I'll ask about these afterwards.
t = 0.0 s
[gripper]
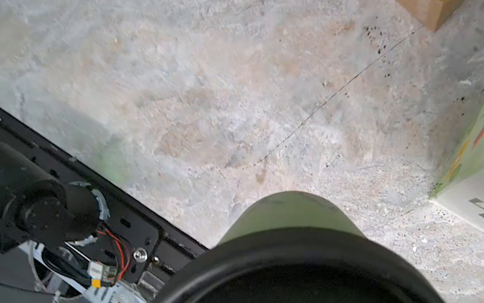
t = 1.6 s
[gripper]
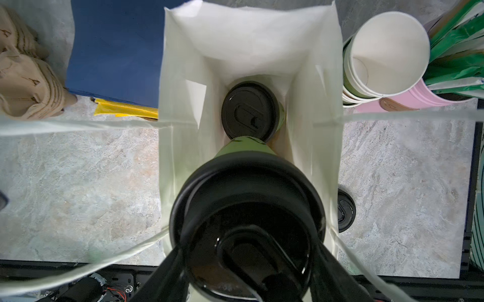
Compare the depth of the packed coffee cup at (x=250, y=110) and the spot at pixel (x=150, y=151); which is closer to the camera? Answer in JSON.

{"result": "packed coffee cup at (x=250, y=110)"}

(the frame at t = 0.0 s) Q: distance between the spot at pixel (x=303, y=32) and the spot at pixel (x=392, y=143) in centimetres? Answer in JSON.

{"result_cm": 15.4}

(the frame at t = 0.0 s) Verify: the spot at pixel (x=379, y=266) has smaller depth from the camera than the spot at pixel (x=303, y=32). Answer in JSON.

{"result": true}

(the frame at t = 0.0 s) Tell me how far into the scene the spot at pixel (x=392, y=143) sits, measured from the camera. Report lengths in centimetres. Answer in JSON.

{"result_cm": 40.8}

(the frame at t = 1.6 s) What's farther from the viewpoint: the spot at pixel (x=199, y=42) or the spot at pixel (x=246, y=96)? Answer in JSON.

{"result": "spot at pixel (x=246, y=96)"}

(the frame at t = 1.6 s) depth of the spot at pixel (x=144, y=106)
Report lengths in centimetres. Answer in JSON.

{"result_cm": 33.7}

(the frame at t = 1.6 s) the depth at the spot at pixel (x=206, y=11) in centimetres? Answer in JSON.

{"result_cm": 11.0}

